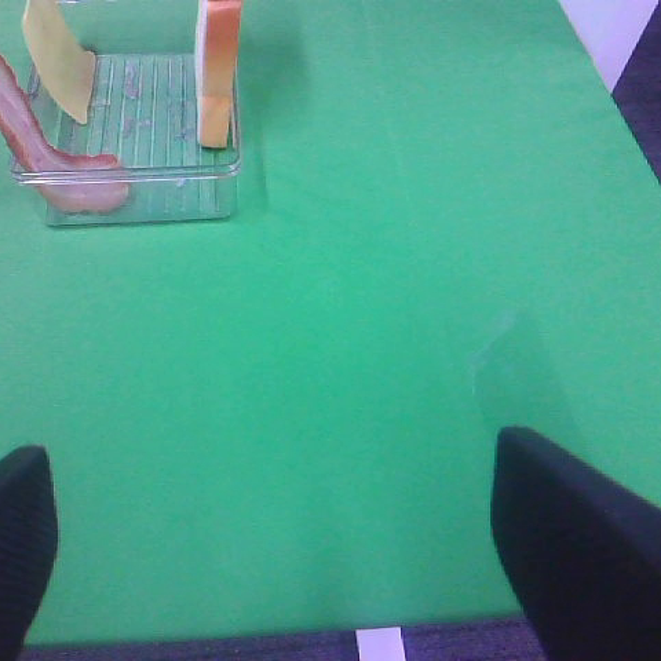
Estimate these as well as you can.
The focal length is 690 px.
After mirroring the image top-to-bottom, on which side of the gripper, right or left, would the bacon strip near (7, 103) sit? left
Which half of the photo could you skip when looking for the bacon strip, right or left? right
